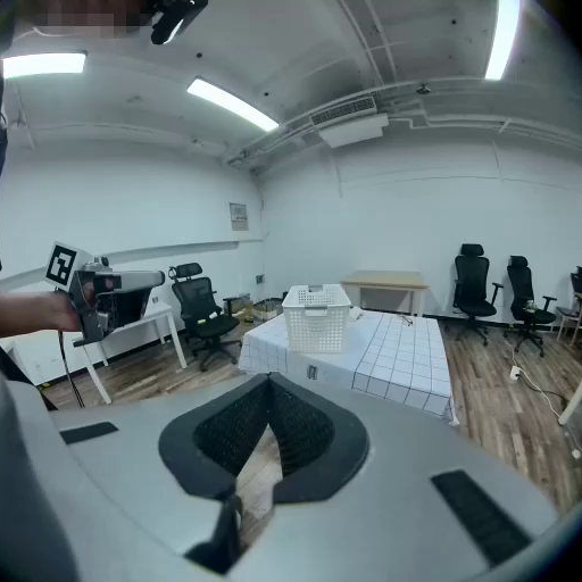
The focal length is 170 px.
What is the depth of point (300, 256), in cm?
339.3
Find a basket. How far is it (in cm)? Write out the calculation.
Position in the image: (316, 318)
Edges: (283, 318), (348, 318)
Span in pixels = 348 − 283 = 65 px
Physical span ≈ 24.1 cm
Distance = focal length × physical span / span in pixels = 170 × 24.1 / 65 = 63.0 cm
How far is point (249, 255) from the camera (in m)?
3.64
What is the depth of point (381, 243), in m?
2.41
